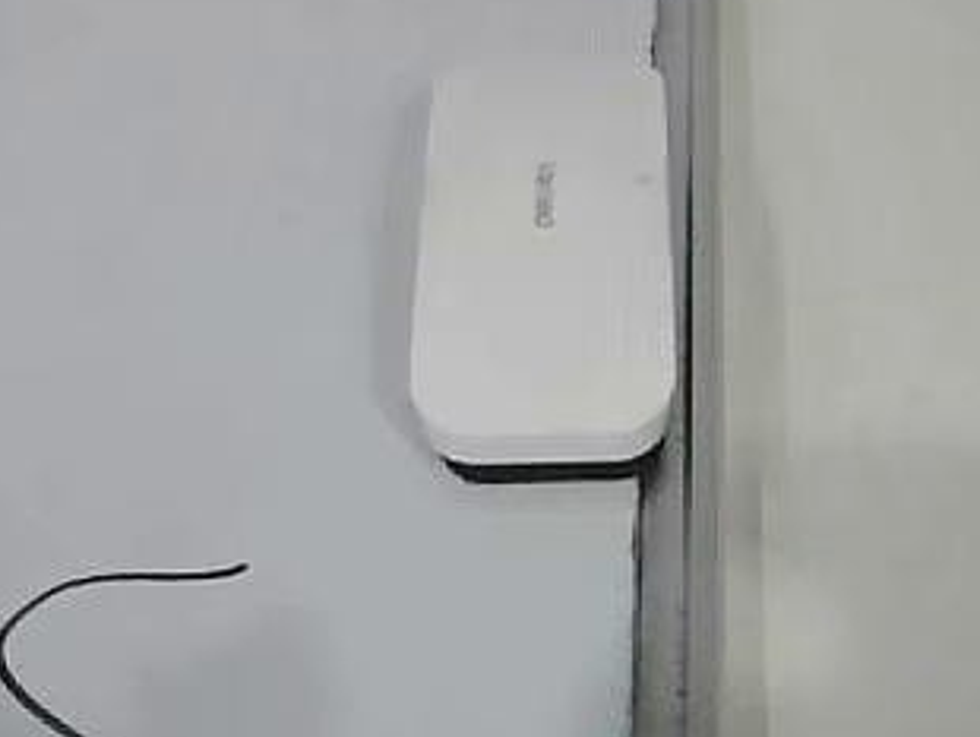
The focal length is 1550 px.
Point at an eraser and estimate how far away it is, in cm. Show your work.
Position in the image: (545, 267)
Opposite edges: (414, 262), (670, 253)
Apparent span = sqrt((670 - 414)**2 + (262 - 253)**2) = 256 px
True span ~ 6.1 cm
Depth = focal length * true span / apparent span = 1550 * 6.1 / 256 = 36.9 cm
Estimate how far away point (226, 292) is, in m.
0.403
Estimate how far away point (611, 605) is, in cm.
34.6
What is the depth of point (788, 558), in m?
0.360
